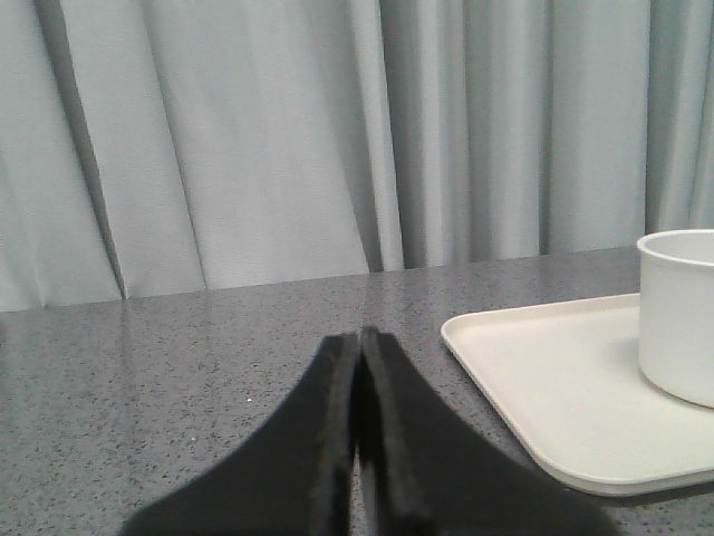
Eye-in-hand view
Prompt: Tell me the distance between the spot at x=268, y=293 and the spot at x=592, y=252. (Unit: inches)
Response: Approximately 15.3 in

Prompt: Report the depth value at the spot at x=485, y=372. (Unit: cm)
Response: Approximately 37.8 cm

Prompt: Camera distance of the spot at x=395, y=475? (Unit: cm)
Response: Approximately 6.6 cm

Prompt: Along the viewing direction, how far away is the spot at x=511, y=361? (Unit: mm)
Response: Approximately 392 mm

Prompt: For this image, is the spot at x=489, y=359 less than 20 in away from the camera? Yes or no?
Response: Yes

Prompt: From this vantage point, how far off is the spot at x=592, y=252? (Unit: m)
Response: Approximately 0.661 m

